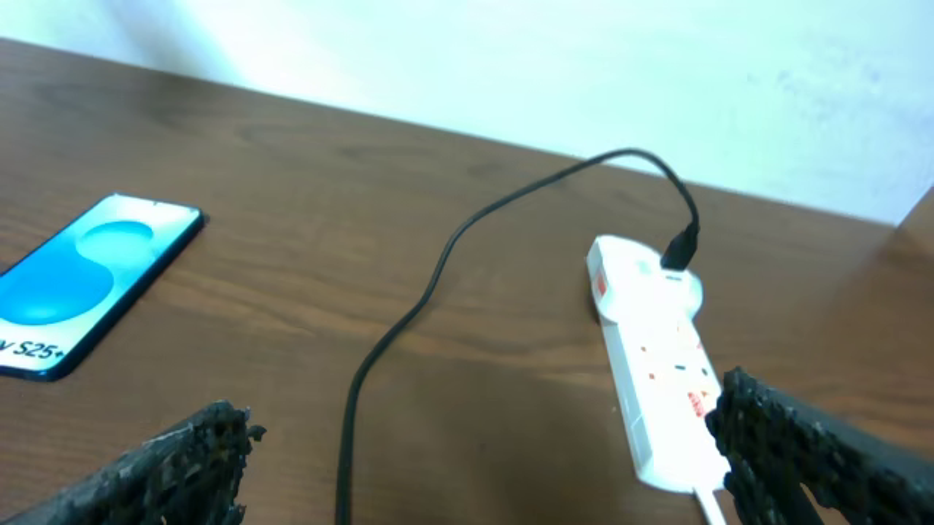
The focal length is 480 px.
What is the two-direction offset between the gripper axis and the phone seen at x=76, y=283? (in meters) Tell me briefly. You'd move 0.233 m to the left and 0.058 m down.
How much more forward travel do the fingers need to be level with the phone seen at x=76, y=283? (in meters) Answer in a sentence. In the pointing direction, the distance still to close between the jaws and the phone seen at x=76, y=283 is 0.177 m.
